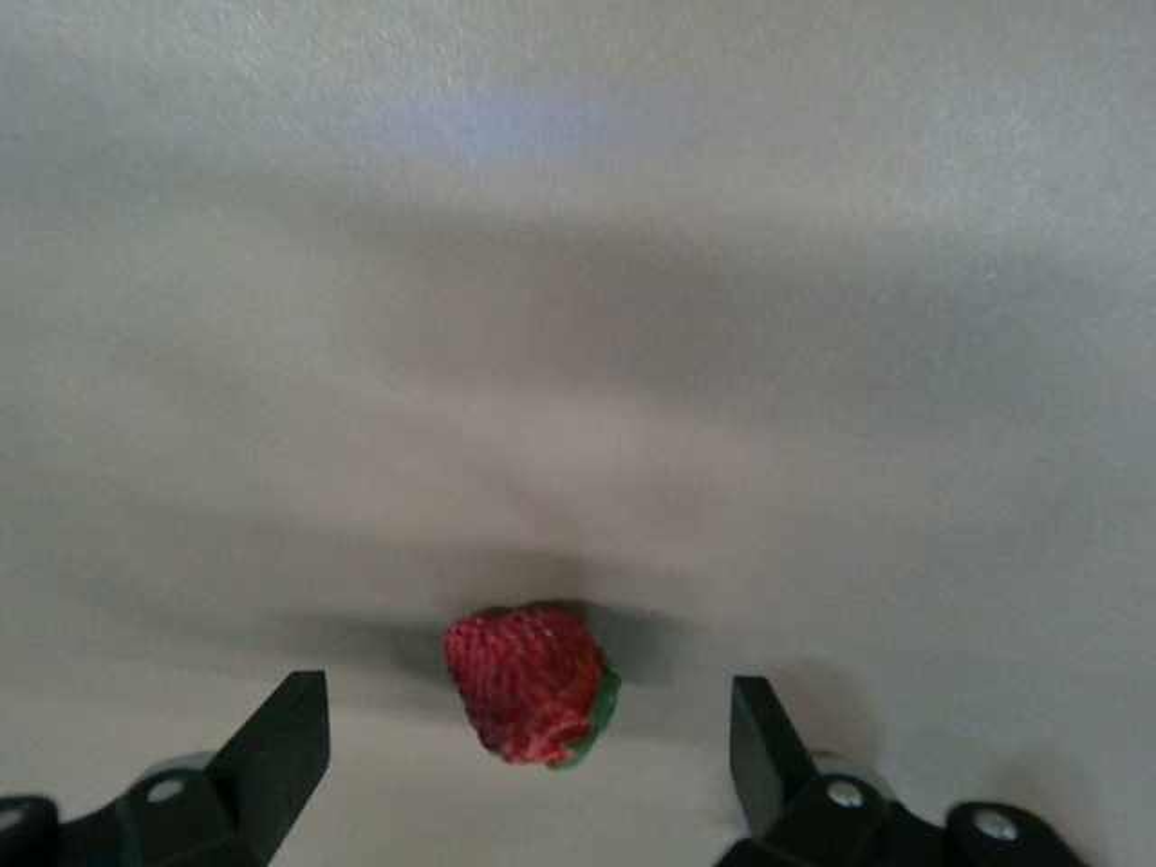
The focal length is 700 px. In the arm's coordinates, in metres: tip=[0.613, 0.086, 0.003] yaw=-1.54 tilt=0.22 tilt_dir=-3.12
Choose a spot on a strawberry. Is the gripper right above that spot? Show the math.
Strawberry: pixel (530, 683)
Spot straight below the gripper: (536, 690)
Error right in the picture: about 0.001 m
Error up in the picture: about 0.017 m
Picture right, in the arm's axes = (cos(yaw), sin(yaw)) = (cos(-1.54), sin(-1.54)) = (0.031, -1.000)
Picture up, in the arm's axes = (-sin(yaw), cos(yaw)) = (1.000, 0.031)
Move = error right * picture right + error up * picture up = 0.001 * (0.031, -1.000) + 0.017 * (1.000, 0.031) = (0.017, 0.000) m
Goal = tip + move = (0.613, 0.086) + (0.017, 0.000) = (0.630, 0.086) m
Distance to move = sqrt(0.017^2 + 0.000^2) = 0.017 m
Lined up (within 0.02 m)? 0.017 < 0.02, so yes
